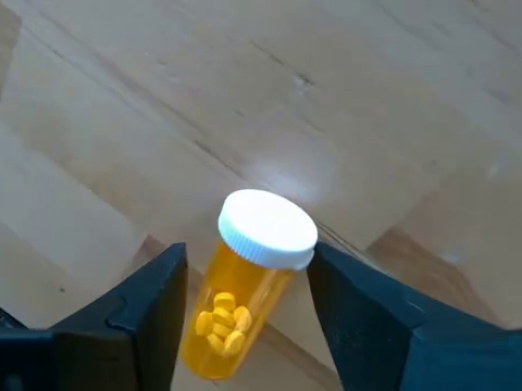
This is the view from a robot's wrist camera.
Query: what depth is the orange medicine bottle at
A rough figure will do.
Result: 9 centimeters.
